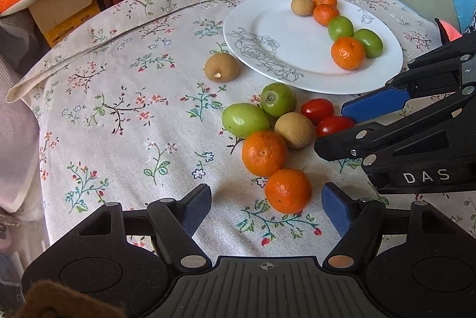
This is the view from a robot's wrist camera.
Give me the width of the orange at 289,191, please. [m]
0.030 m

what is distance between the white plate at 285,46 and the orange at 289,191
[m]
0.164 m

